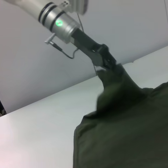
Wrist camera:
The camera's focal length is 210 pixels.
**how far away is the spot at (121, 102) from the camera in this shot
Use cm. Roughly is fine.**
About 61 centimeters.

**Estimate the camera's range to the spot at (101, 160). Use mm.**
About 441 millimeters.

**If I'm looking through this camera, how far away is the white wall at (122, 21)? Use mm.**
About 944 millimeters.

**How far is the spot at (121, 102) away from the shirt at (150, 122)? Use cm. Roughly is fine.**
About 12 centimeters.

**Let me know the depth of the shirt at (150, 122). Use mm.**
About 499 millimeters.

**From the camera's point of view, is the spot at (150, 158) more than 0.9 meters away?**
No.

